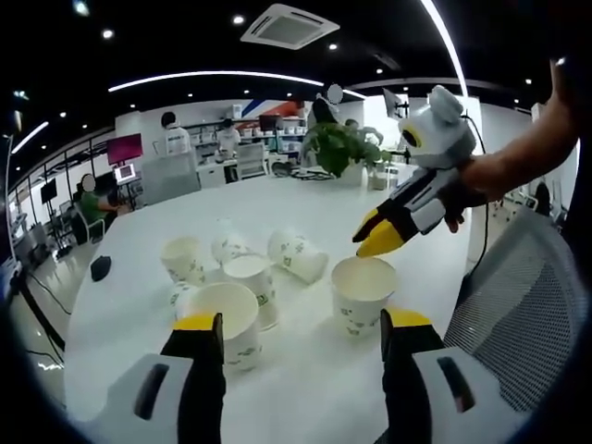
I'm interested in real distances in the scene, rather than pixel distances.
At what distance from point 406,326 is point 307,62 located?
16.916 feet

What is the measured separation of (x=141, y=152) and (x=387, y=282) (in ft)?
10.601

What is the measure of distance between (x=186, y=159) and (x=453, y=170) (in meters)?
1.704

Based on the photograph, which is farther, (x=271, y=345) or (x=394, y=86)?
(x=394, y=86)

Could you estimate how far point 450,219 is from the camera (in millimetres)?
185

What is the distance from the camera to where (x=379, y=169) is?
2.634ft

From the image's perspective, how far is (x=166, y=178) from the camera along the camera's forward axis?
1.285 metres

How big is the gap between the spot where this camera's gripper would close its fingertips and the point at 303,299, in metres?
0.158

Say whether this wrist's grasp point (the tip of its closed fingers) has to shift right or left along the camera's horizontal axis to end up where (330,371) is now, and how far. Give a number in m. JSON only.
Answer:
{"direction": "right", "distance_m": 0.034}

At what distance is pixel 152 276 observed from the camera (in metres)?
0.310

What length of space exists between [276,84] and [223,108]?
1740 millimetres

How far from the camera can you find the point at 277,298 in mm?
273

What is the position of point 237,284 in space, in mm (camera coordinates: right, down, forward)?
(-64, 63, 182)

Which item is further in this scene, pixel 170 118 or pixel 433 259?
pixel 170 118

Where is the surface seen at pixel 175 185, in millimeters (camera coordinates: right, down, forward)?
(-1013, -288, 1327)

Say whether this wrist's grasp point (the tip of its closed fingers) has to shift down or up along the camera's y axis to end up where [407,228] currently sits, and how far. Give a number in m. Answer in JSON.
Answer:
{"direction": "up", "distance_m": 0.044}

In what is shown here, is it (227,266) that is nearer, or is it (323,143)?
(227,266)

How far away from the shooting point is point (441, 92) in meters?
0.122

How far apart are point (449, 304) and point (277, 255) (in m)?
0.289

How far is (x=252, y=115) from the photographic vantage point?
5.305 m

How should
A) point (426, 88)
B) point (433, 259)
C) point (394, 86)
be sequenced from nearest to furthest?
point (433, 259) → point (426, 88) → point (394, 86)

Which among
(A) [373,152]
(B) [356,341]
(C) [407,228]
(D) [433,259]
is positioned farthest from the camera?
(A) [373,152]

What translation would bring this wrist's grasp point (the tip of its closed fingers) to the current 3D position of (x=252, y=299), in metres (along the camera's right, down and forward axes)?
(-0.041, 0.021, 0.042)

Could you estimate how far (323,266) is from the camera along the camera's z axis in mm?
310

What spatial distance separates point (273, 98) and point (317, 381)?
6690 millimetres

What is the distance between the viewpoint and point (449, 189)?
144mm

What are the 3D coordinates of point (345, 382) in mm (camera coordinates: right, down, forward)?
(46, 165, 145)
